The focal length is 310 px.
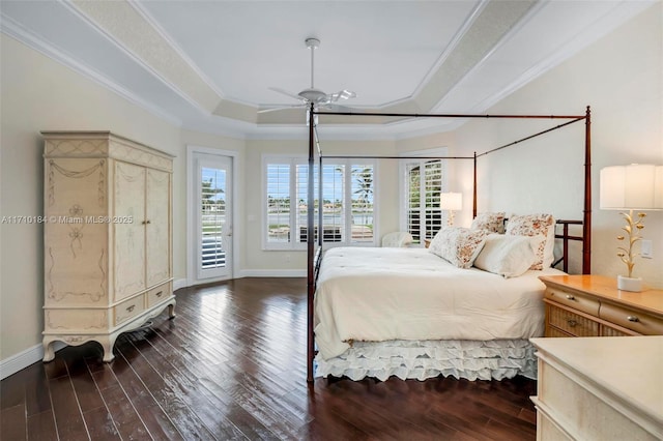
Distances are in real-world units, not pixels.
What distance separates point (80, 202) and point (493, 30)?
3.97m

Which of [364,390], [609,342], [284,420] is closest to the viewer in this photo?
[609,342]

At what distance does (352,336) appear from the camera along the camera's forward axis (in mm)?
2254

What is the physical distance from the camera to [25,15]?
2334mm

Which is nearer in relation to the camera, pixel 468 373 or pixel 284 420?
pixel 284 420

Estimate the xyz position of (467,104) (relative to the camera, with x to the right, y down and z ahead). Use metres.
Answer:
(1.89, -1.62, 4.30)

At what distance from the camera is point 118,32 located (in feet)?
9.12

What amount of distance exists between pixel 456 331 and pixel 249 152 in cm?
495

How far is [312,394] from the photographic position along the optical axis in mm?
2158

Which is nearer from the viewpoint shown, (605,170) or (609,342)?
(609,342)

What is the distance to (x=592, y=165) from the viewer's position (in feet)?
8.47

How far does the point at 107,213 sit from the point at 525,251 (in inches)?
141

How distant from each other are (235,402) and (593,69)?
12.4 ft

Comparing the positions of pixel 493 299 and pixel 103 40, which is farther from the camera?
pixel 103 40

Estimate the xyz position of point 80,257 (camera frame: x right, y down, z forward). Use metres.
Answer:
(-2.20, 0.32, 2.71)

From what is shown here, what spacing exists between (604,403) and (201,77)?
4.65 meters

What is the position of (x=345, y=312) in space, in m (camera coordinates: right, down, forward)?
(0.10, 0.68, 2.29)

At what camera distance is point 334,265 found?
2893mm

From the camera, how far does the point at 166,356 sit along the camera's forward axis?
108 inches

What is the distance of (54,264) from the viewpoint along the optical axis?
269 centimetres

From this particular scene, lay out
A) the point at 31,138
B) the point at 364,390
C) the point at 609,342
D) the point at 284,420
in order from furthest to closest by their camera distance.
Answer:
1. the point at 31,138
2. the point at 364,390
3. the point at 284,420
4. the point at 609,342

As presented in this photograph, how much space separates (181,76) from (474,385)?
4.44 m

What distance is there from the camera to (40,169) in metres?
2.75
